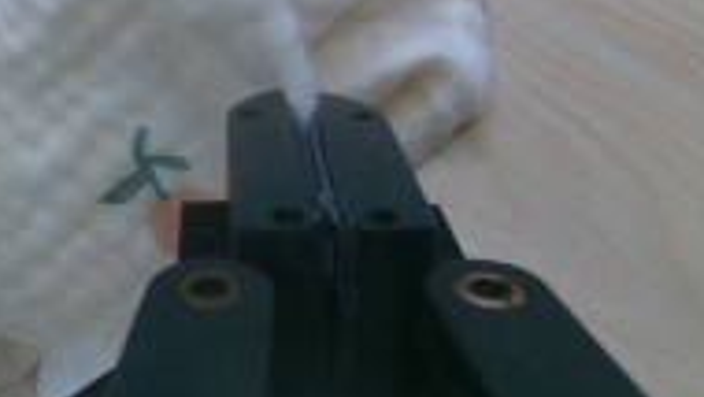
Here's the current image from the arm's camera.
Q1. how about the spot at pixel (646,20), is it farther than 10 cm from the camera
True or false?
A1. true

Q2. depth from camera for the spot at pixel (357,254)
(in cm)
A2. about 8 cm

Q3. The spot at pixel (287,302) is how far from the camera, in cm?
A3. about 8 cm

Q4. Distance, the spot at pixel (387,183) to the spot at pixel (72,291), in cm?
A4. about 6 cm

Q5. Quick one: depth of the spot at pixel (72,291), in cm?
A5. about 12 cm

